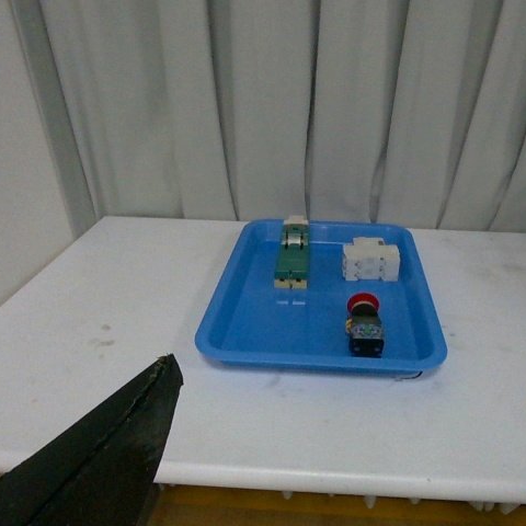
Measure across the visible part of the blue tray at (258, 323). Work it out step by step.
Real size ≈ 26.1 cm
Edges: (215, 292), (431, 301)
Size in pixels = sqrt((431 - 215)^2 + (301 - 292)^2) = 216 px
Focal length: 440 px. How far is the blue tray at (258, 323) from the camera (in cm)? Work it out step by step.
Distance from the camera = focal length * real size / size in pixels = 440 * 26.1 / 216 = 53.2 cm
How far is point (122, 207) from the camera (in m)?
0.764
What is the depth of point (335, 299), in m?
0.571
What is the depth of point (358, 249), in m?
0.607
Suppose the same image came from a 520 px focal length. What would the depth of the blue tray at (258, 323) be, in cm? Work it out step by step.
Distance from the camera = focal length * real size / size in pixels = 520 * 26.1 / 216 = 62.8 cm
